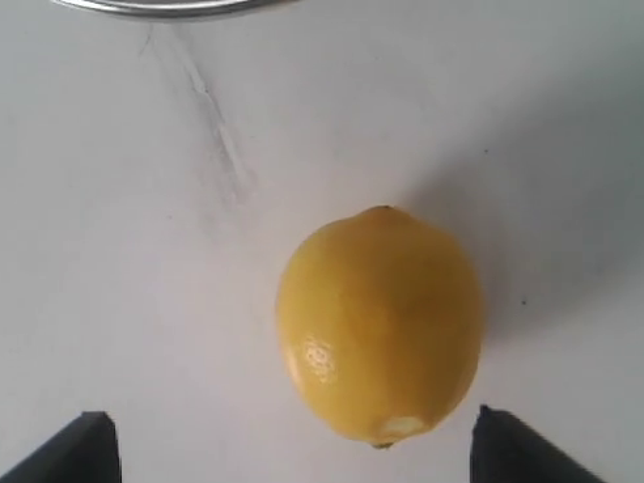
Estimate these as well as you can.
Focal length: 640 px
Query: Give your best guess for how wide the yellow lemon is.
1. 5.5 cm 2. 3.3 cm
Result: 1
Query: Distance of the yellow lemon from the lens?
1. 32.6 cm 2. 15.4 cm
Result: 2
